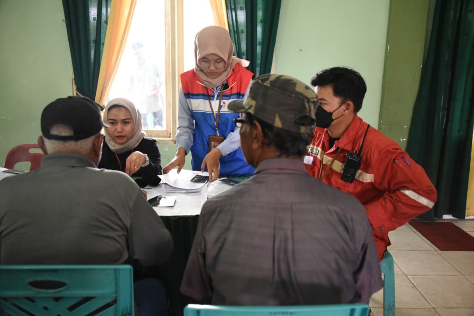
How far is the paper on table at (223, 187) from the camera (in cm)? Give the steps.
Edge pixels: (206, 197), (237, 182)
Real size ≈ 19.5 cm
Apparent size = sqrt((237 - 206)^2 + (197 - 182)^2) = 34 px
Focal length ≈ 320 px
Distance = focal length * real size / apparent size = 320 * 19.5 / 34 = 183.5 cm
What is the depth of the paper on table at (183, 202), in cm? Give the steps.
Edge pixels: (154, 207), (203, 204)
Real size ≈ 24.8 cm
Apparent size = sqrt((203 - 154)^2 + (207 - 204)^2) = 49 px
Distance = focal length * real size / apparent size = 320 * 24.8 / 49 = 162.0 cm
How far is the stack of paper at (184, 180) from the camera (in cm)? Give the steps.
Edge pixels: (161, 180), (207, 182)
Real size ≈ 28.2 cm
Apparent size = sqrt((207 - 161)^2 + (182 - 180)^2) = 46 px
Distance = focal length * real size / apparent size = 320 * 28.2 / 46 = 196.2 cm
